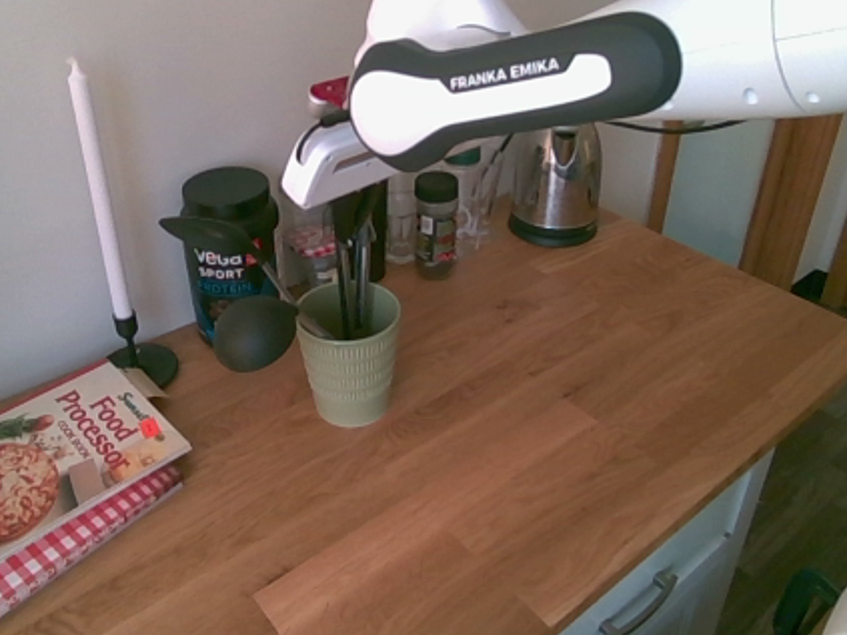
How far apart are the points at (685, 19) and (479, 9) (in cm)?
20.7
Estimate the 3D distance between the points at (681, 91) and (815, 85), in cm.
7.0
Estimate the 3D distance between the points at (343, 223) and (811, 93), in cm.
50.3
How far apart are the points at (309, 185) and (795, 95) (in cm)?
41.3
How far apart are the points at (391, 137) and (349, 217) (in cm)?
26.3
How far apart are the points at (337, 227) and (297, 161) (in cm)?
15.2
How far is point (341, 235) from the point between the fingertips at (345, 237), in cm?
1.4
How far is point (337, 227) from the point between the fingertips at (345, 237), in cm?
2.0
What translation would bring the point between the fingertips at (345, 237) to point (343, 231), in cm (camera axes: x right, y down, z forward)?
-0.2, -0.6, -2.2
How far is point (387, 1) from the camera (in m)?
0.663
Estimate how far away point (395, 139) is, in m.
0.586
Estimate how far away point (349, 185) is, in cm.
78.1
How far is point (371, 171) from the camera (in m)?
0.790
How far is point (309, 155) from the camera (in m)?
0.725
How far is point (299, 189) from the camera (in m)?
0.747
